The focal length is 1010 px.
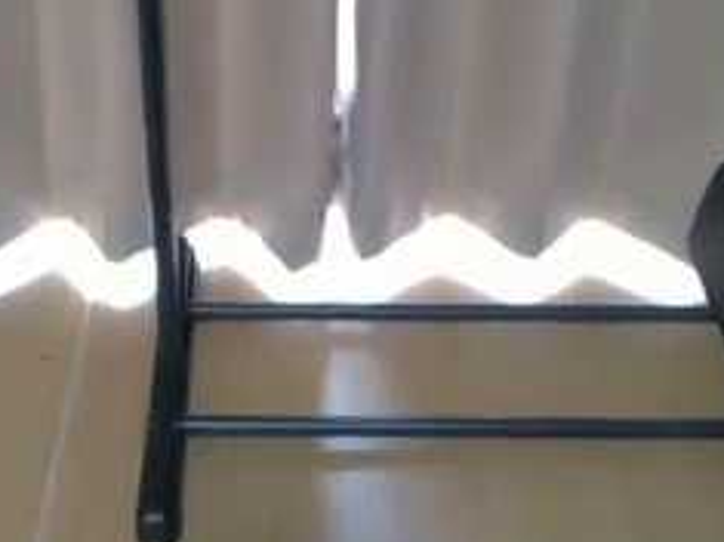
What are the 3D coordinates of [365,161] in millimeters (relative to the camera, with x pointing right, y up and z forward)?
(-1, 120, 1105)

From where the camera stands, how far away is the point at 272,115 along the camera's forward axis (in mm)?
1077

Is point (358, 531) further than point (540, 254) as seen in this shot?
No

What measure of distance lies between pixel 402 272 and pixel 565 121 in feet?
0.828

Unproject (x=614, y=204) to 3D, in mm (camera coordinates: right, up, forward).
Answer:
(283, 77, 1197)

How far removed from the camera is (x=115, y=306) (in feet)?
3.704

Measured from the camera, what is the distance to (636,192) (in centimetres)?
117.8

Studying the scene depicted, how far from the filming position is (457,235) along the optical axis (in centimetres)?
120.9

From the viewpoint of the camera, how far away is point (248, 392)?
41.86 inches

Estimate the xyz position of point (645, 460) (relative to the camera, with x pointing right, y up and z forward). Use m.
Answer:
(0.272, -0.184, 1.031)

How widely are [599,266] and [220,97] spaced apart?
1.578 feet

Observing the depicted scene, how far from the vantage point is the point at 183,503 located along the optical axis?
954mm

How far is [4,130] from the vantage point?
108.2 cm

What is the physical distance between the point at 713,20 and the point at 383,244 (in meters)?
0.417

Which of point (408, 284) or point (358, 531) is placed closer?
point (358, 531)

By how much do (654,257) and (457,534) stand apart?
0.445m

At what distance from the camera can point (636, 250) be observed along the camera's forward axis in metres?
1.218

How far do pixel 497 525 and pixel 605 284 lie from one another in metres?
0.358

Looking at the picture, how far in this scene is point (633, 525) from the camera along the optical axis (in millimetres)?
975

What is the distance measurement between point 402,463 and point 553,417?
0.555 feet

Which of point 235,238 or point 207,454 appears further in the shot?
point 235,238
